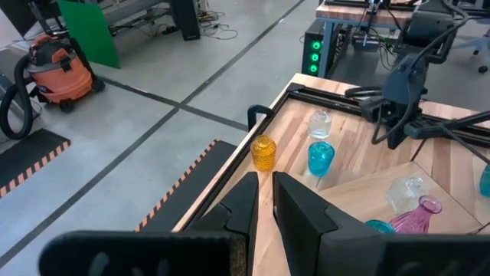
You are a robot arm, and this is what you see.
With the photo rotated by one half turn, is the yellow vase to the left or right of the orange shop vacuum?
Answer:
Left
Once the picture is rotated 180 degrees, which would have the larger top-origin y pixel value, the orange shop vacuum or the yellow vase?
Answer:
The orange shop vacuum
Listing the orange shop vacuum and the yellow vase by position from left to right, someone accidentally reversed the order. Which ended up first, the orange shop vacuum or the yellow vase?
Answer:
The yellow vase
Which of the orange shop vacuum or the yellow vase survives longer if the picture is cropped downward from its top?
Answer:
The yellow vase
